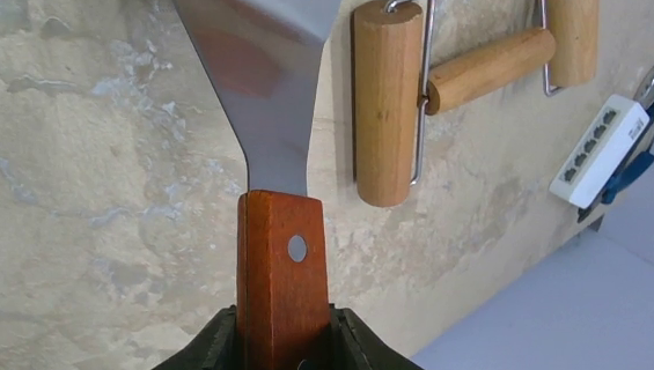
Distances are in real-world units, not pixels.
point (x=623, y=315) to point (x=21, y=291) dist: 644 mm
point (x=629, y=279) to point (x=419, y=74) dist: 565 mm
point (x=133, y=269) to point (x=577, y=224) dist: 551 mm
point (x=577, y=224) depth estimate: 617 mm
more distant of point (x=629, y=279) / point (x=133, y=269): point (x=629, y=279)
measured depth of point (x=419, y=74): 244 mm
measured depth of point (x=623, y=315): 610 mm
point (x=21, y=291) z distance from camera: 193 mm
